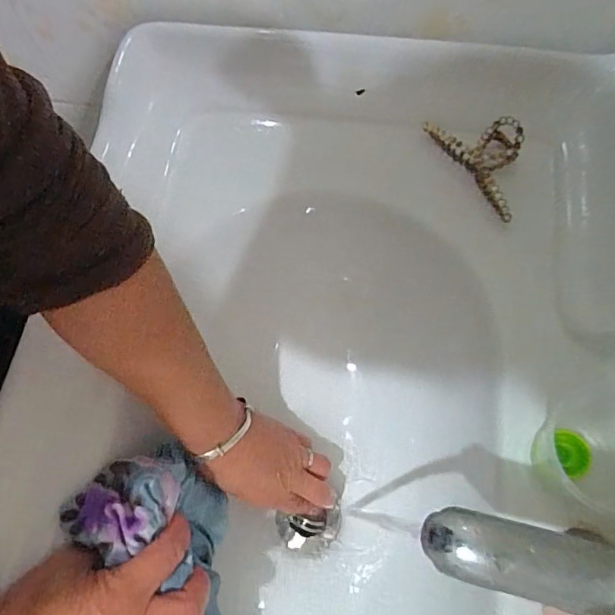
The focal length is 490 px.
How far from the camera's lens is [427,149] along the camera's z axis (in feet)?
1.412

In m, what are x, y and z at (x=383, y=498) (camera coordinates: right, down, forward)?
(0.069, 0.172, 0.439)

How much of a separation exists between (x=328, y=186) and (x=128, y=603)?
343mm

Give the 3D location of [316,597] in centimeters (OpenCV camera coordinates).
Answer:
(0.8, 24.9, 41.8)

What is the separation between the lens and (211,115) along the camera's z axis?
0.445 metres

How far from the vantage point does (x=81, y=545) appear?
317mm

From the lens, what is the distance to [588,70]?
400 mm

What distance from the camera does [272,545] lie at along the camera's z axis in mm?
442

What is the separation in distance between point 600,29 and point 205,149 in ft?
1.157

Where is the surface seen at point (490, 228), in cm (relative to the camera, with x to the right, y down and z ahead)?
(15.6, -6.7, 41.6)

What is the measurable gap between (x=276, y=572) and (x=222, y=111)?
1.371 feet

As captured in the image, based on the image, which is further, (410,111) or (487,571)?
(410,111)

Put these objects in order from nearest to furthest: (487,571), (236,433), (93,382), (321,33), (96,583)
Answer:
(487,571) → (96,583) → (93,382) → (236,433) → (321,33)

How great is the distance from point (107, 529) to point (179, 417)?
0.081 metres

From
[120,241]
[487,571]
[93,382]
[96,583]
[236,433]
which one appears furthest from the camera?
[236,433]

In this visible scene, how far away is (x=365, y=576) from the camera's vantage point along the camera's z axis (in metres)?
0.420

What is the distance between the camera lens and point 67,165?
22.3 centimetres

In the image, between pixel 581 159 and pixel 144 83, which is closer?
pixel 581 159

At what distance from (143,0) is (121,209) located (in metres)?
0.306

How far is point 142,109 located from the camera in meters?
0.442

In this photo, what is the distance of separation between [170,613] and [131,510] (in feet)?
0.217

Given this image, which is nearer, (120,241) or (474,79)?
(120,241)

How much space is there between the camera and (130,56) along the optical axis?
0.442 m
